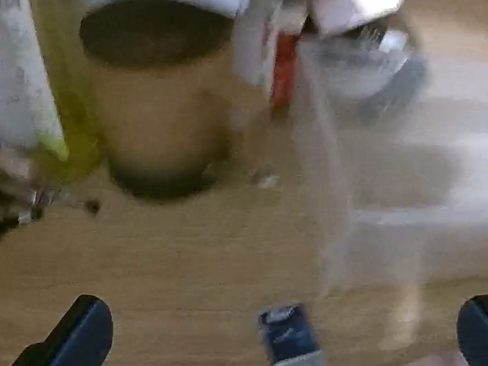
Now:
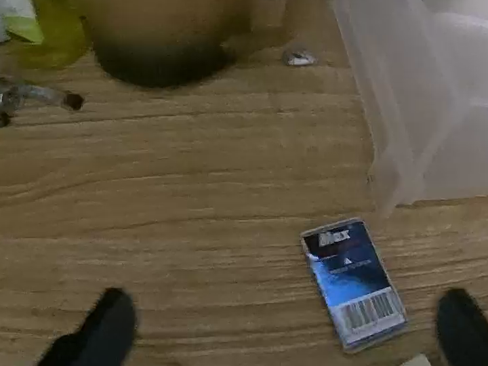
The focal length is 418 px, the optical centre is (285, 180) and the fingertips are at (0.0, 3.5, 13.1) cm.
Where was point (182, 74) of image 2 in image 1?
[173, 191]
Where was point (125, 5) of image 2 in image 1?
[131, 140]
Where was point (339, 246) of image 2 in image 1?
[283, 321]
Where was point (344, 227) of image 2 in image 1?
[288, 308]
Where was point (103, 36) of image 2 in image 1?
[113, 159]
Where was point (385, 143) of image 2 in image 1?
[322, 246]
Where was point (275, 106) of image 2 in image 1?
[242, 217]
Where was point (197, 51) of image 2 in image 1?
[184, 175]
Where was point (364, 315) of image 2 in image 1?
out of view
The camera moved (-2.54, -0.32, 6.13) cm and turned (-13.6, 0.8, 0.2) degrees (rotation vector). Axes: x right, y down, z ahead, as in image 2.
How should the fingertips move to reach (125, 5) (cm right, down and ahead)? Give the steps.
Match in image 1: (131, 140)
Lens distortion: too large to triangulate
Depth by eye ≈ 15.0 cm
Right of the camera ≈ -6.5 cm
Down from the camera ≈ -7.1 cm
From the fingertips = (right, down, depth) − fingertips = (-6.5, -7.1, 15.0) − (0.0, 3.5, 13.1) = (-6.5, -10.6, 1.9) cm
Between the fingers? no
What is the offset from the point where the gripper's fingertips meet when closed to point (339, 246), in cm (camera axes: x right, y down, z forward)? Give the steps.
Match in image 1: (283, 321)
Lens distortion: small
Corrected for the turn = (283, 321) rotated by (13.6, -0.8, -0.2) degrees = (278, 217)
Shift in x = 278 − 339 = -61 px
Pixels from centre = 278 − 285 = -7 px
Depth = (focal length × move right − pixels from centre × move ahead) ÷ shift = (418 × (-2.54) − (-7) × 6.13) ÷ (-61) = (-1061.72 − (-42.91)) ÷ (-61) = -1018.81 ÷ (-61) = 16.7 cm
Right of the camera = (x − centre x) × depth ÷ focal length = (339 − 285) × 16.7 ÷ 418 = 2.2 cm
Down from the camera = (y − centre y) × depth ÷ focal length = (246 − 180) × 16.7 ÷ 418 = 2.6 cm
From the fingertips = (right, down, depth) − fingertips = (2.2, 2.6, 16.7) − (0.0, 3.5, 13.1) = (2.2, -0.9, 3.6) cm
Between the fingers? no
